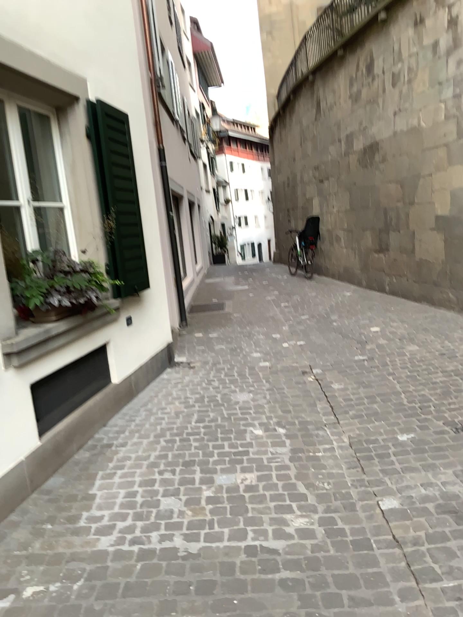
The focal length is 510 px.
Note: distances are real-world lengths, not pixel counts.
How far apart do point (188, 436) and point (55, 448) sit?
865mm

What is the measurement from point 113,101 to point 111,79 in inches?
8.7

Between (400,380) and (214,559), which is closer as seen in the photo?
(214,559)

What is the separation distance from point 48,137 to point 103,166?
45cm

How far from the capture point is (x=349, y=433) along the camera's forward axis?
11.3 feet

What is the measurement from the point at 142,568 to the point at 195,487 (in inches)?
26.7

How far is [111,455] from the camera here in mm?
3297

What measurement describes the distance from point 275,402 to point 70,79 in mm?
2827

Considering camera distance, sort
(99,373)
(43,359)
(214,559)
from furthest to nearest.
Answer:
(99,373) → (43,359) → (214,559)

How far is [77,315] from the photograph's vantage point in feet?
11.0

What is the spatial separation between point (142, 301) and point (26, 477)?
7.11 ft

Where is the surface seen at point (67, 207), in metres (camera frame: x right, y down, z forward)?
(-1.10, -0.67, 3.44)

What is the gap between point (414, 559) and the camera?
7.25ft

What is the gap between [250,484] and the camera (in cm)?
288

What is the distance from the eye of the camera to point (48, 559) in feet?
7.64

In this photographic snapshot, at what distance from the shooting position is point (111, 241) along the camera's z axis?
4.06m

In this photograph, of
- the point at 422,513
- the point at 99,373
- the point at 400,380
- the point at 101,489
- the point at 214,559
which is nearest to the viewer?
the point at 214,559

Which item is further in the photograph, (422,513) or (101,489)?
(101,489)

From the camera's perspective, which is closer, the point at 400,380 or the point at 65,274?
the point at 65,274

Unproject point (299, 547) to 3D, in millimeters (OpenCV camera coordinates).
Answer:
(302, 1091, 2334)

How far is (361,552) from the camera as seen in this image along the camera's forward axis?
7.47 feet

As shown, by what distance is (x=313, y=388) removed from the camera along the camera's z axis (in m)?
4.38

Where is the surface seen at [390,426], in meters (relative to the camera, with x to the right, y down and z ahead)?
(1.07, 0.81, 3.48)
